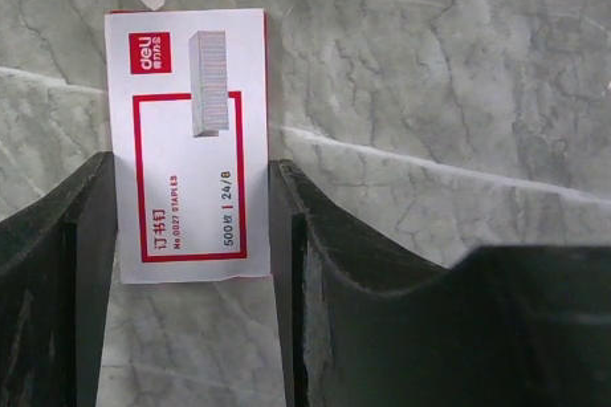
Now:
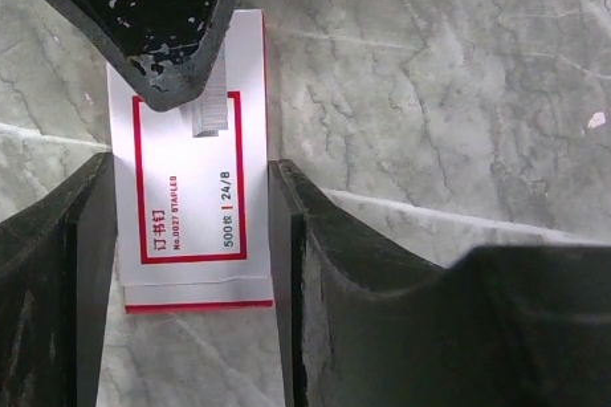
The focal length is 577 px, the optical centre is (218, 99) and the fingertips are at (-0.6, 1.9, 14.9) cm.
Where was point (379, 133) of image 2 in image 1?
[405, 89]
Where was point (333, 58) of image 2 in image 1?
[362, 14]
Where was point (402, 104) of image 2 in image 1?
[428, 61]
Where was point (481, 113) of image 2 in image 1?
[506, 72]
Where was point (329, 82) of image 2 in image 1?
[357, 38]
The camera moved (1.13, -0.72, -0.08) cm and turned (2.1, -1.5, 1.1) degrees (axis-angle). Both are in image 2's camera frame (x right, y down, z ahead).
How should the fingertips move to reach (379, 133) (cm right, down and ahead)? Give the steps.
Same point in image 1: (405, 89)
Lens distortion: small
With the camera's turn undone = (405, 89) rotated by (-2.1, 1.5, -1.1) degrees = (422, 106)
Parallax in x = 422 − 379 = 43 px
Pixels from centre = 422 − 218 = 204 px
Depth = (focal length × move right − pixels from centre × move ahead) ÷ parallax = (577 × 1.13 − 204 × (-0.08)) ÷ 43 = (652.01 − (-16.32)) ÷ 43 = 668.33 ÷ 43 = 15.5 cm
Right of the camera = (x − centre x) × depth ÷ focal length = (379 − 218) × 15.5 ÷ 577 = 4.3 cm
Down from the camera = (y − centre y) × depth ÷ focal length = (133 − 99) × 15.5 ÷ 577 = 0.9 cm
Offset = (right, down, depth) − fingertips = (4.3, 0.9, 15.5) − (-0.6, 1.9, 14.9) = (4.9, -1.0, 0.6) cm
Is that point where the fingertips would close? maybe
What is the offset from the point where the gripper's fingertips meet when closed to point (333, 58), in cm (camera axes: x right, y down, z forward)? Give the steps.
Same point in image 1: (362, 14)
Lens distortion: small
With the camera's turn undone = (362, 14) rotated by (-2.1, 1.5, -1.1) degrees = (376, 32)
Parallax in x = 376 − 333 = 43 px
Pixels from centre = 376 − 218 = 158 px
Depth = (focal length × move right − pixels from centre × move ahead) ÷ parallax = (577 × 1.13 − 158 × (-0.08)) ÷ 43 = (652.01 − (-12.64)) ÷ 43 = 664.65 ÷ 43 = 15.5 cm
Right of the camera = (x − centre x) × depth ÷ focal length = (333 − 218) × 15.5 ÷ 577 = 3.1 cm
Down from the camera = (y − centre y) × depth ÷ focal length = (58 − 99) × 15.5 ÷ 577 = -1.1 cm
Offset = (right, down, depth) − fingertips = (3.1, -1.1, 15.5) − (-0.6, 1.9, 14.9) = (3.7, -3.0, 0.6) cm
Is that point where the fingertips would close? no
